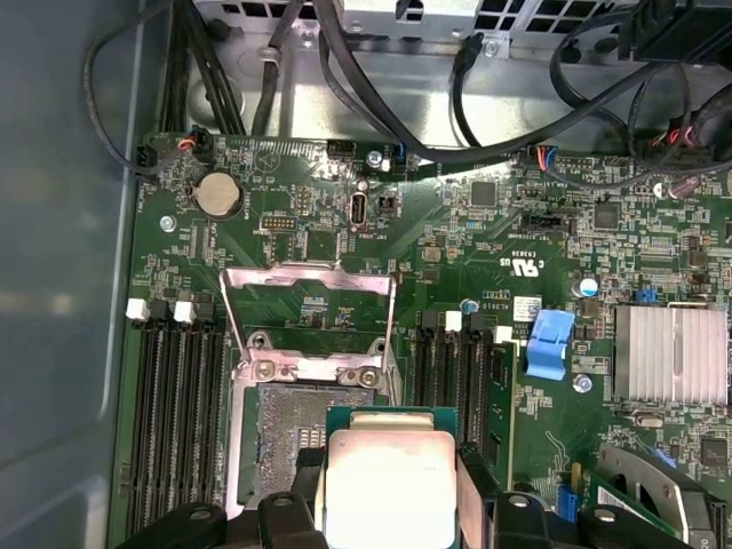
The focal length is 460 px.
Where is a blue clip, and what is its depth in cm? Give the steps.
Position in the image: (553, 326)
Edges: (543, 378), (555, 310)
Size in pixels = √((555 − 543)² + (378 − 310)²) = 69 px
Actual size ≈ 3.0 cm
Distance = focal length × actual size / size in pixels = 460 × 3.0 / 69 = 20.0 cm
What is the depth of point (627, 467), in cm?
16.4
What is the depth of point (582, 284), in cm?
20.1
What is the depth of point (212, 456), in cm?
20.2
